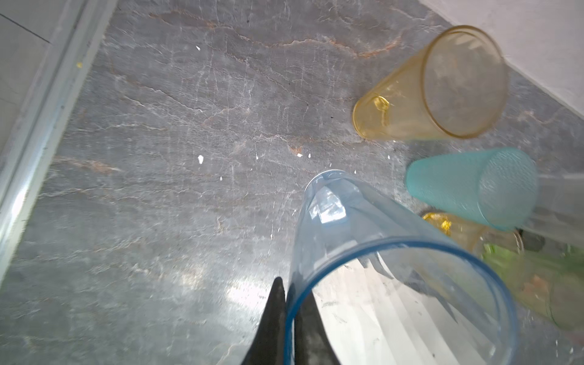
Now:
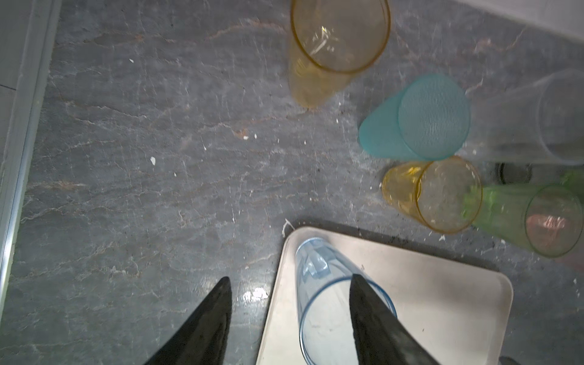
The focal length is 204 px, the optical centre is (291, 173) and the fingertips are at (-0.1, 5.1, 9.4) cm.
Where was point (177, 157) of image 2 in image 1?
[226, 160]
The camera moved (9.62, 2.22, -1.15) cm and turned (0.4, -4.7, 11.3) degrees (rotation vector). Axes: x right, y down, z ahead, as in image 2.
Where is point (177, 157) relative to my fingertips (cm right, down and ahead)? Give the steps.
Same point in image 1: (226, 160)
Lens distortion: small
Without the rotation = (226, 160) rotated by (-0.4, 4.7, -11.3) degrees = (243, 173)
Parallax in x = 243 - 177 = 66 px
Pixels from centre = 243 - 291 = -48 px
Depth = (focal length * move right - pixels from centre * move ahead) / parallax = (204 * 9.62 - (-48) * (-1.15)) / 66 = (1962.48 - 55.2) / 66 = 1907.28 / 66 = 28.9 cm
Right of the camera ~ -16.2 cm
Down from the camera ~ -2.1 cm
From the fingertips = (right, down, depth) - fingertips = (-16.2, -2.1, 28.9) - (-0.1, 5.1, 9.4) = (-16.1, -7.2, 19.5) cm
Would the fingertips close on that exact spot? no
